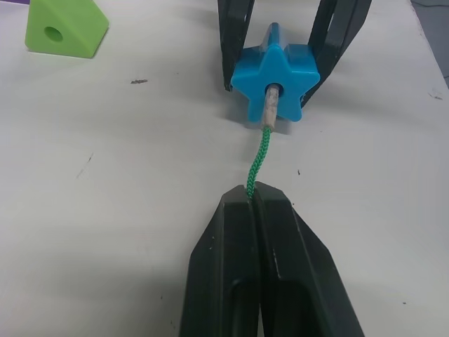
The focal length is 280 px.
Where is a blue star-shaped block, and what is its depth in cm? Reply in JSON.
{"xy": [278, 62], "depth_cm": 9.6}
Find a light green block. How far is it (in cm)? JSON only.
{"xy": [64, 27], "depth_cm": 11.8}
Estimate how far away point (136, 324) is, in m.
0.075
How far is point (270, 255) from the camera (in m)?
0.063
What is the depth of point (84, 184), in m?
0.095
